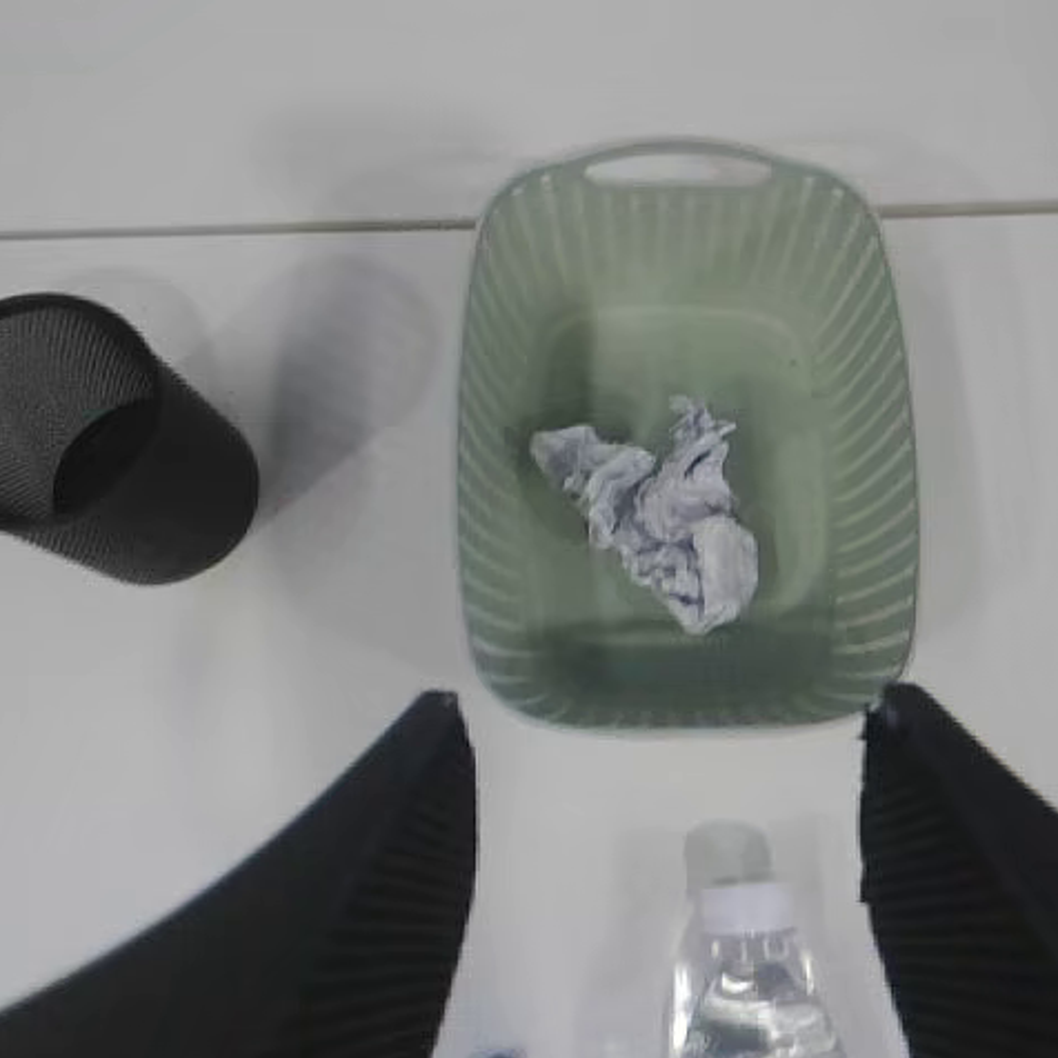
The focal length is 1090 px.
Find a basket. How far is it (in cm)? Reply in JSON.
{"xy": [647, 276], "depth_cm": 47.4}
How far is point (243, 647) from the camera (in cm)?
44.0
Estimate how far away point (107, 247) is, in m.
0.487
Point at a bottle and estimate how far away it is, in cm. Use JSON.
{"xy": [745, 1010], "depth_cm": 37.0}
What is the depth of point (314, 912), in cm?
7.6
